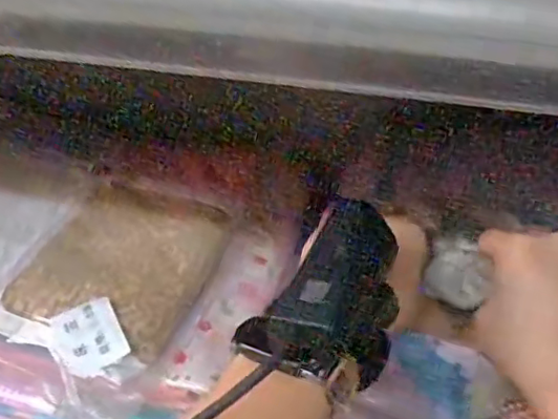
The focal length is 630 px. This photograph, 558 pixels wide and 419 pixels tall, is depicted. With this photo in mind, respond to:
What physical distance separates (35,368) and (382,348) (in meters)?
0.246

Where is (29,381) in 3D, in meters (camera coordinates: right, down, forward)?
(-0.165, 0.114, 0.413)

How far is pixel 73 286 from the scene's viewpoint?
440 millimetres

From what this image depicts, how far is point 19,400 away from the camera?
1.503 ft

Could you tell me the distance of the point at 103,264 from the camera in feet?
1.471

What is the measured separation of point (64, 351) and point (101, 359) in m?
0.025

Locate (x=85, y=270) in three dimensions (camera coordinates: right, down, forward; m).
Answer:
(-0.137, 0.043, 0.444)

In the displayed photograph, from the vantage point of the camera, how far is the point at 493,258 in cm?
33.3

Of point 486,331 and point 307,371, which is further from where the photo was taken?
point 486,331

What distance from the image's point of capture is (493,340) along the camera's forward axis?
322 mm

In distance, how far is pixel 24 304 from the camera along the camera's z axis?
438 mm

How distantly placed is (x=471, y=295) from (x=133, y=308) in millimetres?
223

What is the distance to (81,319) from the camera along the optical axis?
41.5cm

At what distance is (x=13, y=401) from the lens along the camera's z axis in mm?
461

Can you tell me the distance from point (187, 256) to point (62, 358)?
0.346 feet

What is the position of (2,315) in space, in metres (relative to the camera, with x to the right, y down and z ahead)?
(-0.192, 0.074, 0.433)

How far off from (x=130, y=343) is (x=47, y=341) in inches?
2.24

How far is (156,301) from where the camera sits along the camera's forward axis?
424mm
